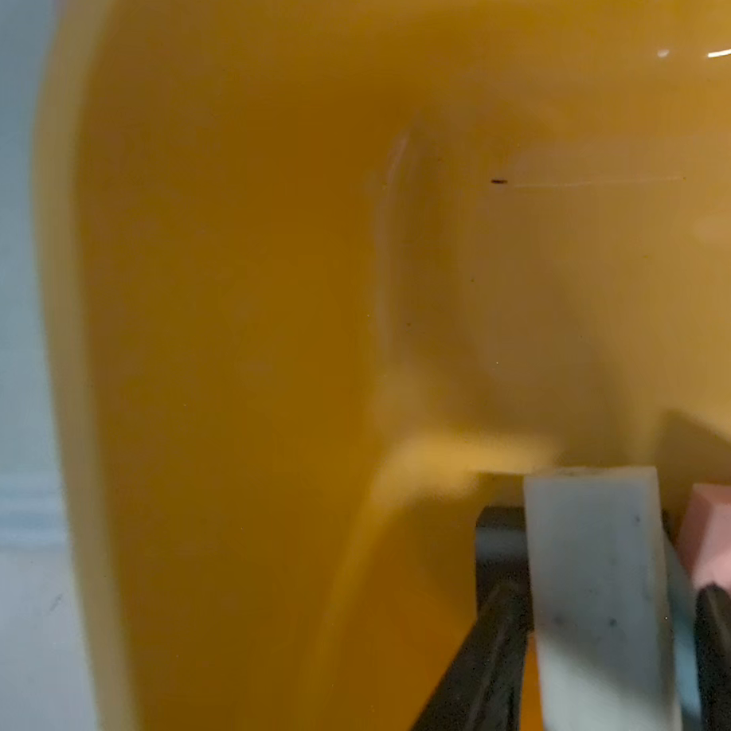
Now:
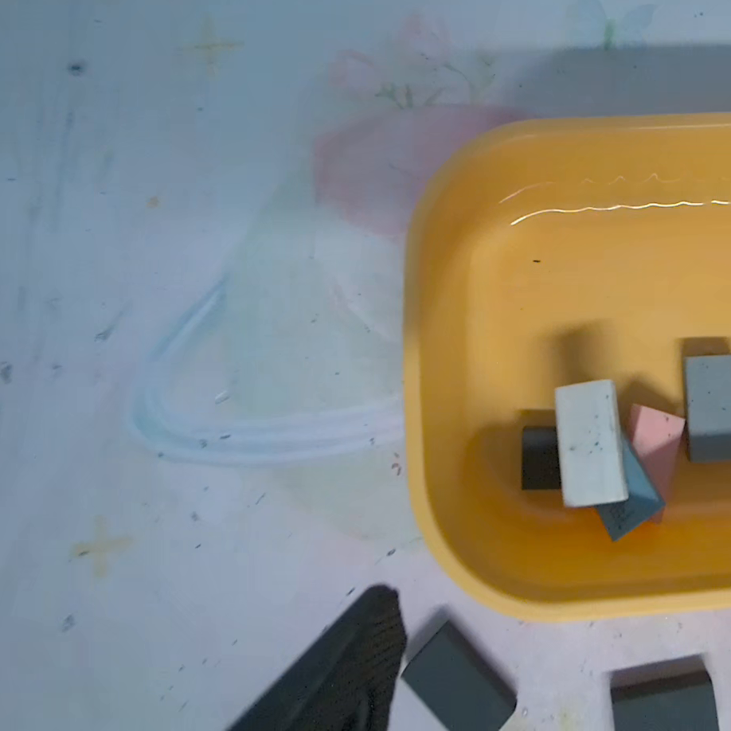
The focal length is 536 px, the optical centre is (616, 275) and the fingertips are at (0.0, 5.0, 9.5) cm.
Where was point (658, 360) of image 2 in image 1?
out of view
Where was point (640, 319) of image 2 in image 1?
[714, 303]
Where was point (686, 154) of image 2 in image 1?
out of view
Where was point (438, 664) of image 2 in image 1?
out of view
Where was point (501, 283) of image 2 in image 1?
[427, 230]
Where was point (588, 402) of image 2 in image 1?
[598, 527]
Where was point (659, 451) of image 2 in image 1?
out of view
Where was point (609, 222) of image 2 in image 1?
[652, 89]
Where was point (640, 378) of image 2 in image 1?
[710, 423]
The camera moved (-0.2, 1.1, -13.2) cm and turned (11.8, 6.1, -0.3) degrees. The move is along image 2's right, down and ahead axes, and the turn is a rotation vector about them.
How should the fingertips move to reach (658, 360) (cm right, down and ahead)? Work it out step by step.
Match in image 1: out of view, so can't triangulate
Depth by eye ~ 24.7 cm
Right of the camera ~ 2.0 cm
Down from the camera ~ 3.7 cm
From the fingertips = (right, down, depth) - fingertips = (2.0, 3.7, 24.7) - (0.0, 5.0, 9.5) = (2.0, -1.3, 15.2) cm
Would the fingertips close on that exact spot? no
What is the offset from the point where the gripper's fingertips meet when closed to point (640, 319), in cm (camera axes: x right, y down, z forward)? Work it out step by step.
Match in image 1: (714, 303)
Lens distortion: small
With the camera's turn undone = (714, 303) rotated by (-11.8, -6.1, 0.3) degrees = (658, 416)
Parallax in y = 416 - 319 = 97 px
Pixels from centre = 416 - 275 = 141 px
Depth = (focal length * move down - pixels from centre * move ahead) / parallax = (536 * 1.1 - 141 * (-13.2)) / 97 = (589.6 - (-1861.2)) / 97 = 2450.8 / 97 = 25.3 cm
Right of the camera = (x - centre x) * depth / focal length = (640 - 616) * 25.3 / 536 = 1.1 cm
Down from the camera = (y - centre y) * depth / focal length = (319 - 275) * 25.3 / 536 = 2.1 cm
From the fingertips = (right, down, depth) - fingertips = (1.1, 2.1, 25.3) - (0.0, 5.0, 9.5) = (1.1, -2.9, 15.8) cm
Would the fingertips close on that exact spot? no
